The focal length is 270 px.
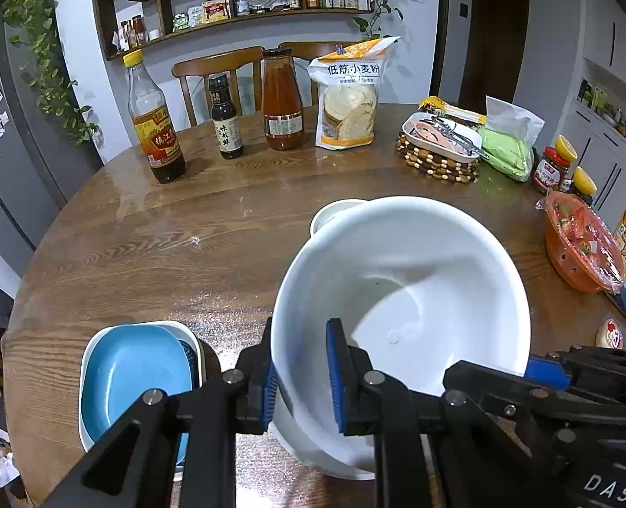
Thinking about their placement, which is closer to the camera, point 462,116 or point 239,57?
point 462,116

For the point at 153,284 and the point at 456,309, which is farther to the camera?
the point at 153,284

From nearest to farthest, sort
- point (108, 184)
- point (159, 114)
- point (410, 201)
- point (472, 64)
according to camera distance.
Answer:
point (410, 201), point (159, 114), point (108, 184), point (472, 64)

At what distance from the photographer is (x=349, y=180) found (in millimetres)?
386

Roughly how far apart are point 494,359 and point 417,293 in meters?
0.058

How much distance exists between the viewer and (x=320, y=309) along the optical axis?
12.4cm

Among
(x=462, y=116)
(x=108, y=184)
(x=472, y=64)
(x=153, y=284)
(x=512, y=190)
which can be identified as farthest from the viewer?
(x=472, y=64)

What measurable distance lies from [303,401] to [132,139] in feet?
5.040

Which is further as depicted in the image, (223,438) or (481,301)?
(481,301)

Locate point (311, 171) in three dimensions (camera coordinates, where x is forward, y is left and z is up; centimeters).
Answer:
(40.3, 0.2, 13.0)

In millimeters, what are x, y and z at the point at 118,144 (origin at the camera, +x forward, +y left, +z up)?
(1051, 1030, 590)

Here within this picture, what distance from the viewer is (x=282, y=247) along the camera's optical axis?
11.95 inches

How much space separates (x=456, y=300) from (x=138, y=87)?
0.463 m

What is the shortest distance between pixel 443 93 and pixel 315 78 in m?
3.408

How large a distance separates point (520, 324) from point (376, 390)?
0.077m

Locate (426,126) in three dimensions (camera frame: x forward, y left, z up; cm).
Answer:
(40.3, -20.2, 22.8)

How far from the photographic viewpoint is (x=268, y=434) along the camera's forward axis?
0.176 meters

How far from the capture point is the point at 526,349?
0.280ft

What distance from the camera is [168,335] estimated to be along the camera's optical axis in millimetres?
194

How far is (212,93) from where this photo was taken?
348 mm

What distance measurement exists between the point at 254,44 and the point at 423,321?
1.407 m

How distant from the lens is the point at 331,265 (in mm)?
120

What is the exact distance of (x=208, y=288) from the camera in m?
0.269
